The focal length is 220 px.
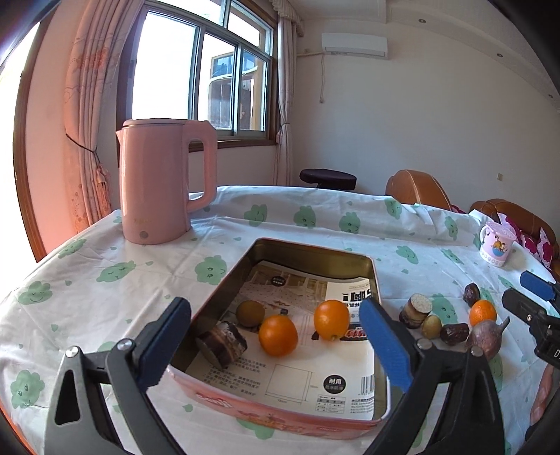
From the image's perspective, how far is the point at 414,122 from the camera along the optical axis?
1780mm

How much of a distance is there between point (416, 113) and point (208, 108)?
2.203 meters

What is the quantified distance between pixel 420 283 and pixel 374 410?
22.0 centimetres

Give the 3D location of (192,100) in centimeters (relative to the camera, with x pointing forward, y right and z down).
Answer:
(115.5, -55.6, -94.7)

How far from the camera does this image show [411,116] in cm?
176.9

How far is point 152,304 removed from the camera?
0.689ft

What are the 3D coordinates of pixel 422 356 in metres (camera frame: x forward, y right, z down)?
(0.056, 0.055, 0.043)

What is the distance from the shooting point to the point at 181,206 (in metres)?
0.358

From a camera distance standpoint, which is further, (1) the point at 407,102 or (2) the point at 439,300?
(1) the point at 407,102

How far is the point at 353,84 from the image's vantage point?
1.894 metres

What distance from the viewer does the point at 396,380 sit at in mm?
60

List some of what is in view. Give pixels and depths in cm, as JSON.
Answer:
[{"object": "dark cut chunk", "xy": [222, 345], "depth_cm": 14.5}, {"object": "tin", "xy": [317, 250], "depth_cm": 26.3}, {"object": "small brown fruit", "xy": [250, 313], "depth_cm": 19.0}]

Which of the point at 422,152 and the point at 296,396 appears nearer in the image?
the point at 296,396

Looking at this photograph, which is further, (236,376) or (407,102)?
(407,102)

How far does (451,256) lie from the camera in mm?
338

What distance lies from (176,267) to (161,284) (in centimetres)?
4.3

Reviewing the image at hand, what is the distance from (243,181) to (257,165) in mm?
276

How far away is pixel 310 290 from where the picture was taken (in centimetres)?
25.5
